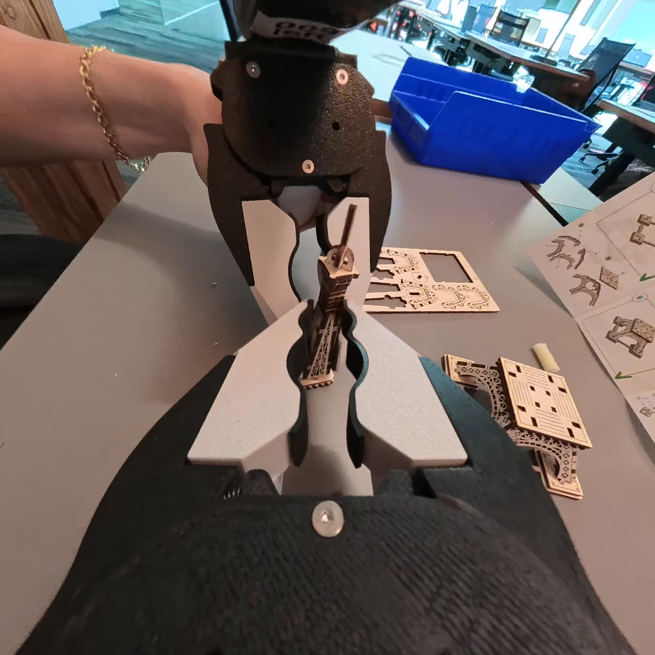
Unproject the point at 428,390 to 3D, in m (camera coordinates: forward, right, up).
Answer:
(0.081, 0.030, -0.018)

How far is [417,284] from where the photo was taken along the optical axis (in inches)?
10.63

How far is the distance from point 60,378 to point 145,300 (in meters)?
0.07

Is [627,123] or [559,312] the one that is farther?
[627,123]

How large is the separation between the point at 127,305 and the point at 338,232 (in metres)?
0.16

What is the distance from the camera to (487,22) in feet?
12.44

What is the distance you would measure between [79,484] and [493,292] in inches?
13.88

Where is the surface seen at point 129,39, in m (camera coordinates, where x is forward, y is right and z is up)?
(2.974, -2.143, 3.122)

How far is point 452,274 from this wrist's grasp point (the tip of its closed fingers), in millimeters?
200

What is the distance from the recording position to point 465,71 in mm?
532

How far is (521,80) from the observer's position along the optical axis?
2.81 meters

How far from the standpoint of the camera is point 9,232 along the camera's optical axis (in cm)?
115.9

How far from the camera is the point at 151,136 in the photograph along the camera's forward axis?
0.647 feet

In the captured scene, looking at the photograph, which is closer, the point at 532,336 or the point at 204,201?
the point at 532,336

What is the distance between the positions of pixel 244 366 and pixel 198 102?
0.581 ft

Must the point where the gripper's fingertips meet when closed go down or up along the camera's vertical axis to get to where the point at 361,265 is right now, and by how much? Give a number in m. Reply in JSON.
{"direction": "up", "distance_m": 0.021}

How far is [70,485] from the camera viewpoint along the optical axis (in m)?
0.13

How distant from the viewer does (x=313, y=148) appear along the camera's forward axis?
13.2cm

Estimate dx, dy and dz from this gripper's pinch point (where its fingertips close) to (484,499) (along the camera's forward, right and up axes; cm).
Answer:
(-9.6, 3.2, -5.0)

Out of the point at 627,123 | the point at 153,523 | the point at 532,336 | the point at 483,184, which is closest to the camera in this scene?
the point at 153,523

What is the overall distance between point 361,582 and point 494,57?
3.99 metres

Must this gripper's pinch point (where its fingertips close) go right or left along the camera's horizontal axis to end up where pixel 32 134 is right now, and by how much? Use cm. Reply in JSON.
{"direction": "left", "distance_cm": 21.0}

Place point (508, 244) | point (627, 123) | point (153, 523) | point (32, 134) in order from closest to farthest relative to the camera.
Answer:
point (153, 523) < point (32, 134) < point (508, 244) < point (627, 123)

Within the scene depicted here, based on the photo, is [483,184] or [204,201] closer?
[204,201]

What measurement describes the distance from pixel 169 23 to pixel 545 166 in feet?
18.31

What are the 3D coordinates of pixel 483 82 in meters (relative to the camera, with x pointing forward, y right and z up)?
(0.547, 0.310, 0.488)

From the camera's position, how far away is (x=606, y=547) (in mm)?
161
